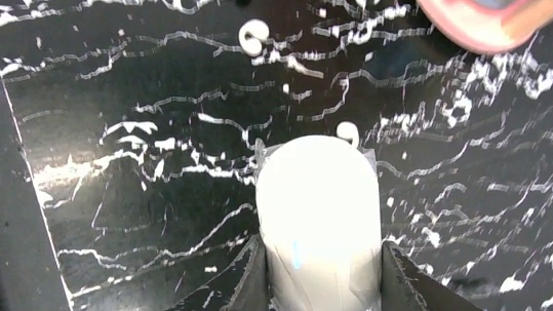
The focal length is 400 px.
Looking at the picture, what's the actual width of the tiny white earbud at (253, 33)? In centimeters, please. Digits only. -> 2.2
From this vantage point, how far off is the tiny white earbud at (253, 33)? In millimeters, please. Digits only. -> 346
